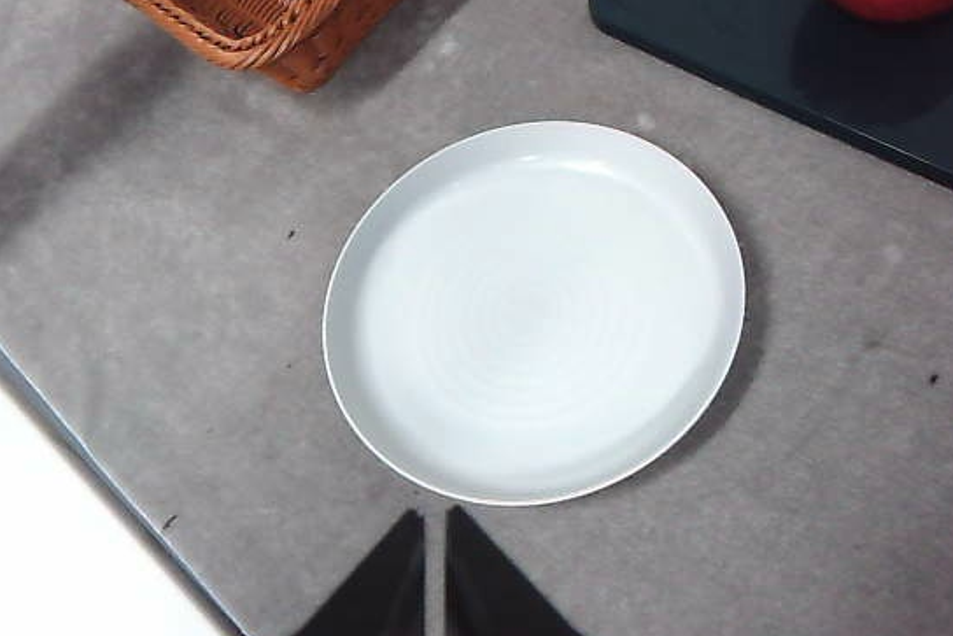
In reality, the plate is 18.4 cm wide.
Relative to the camera, the plate sits at a depth of 35.6 cm.
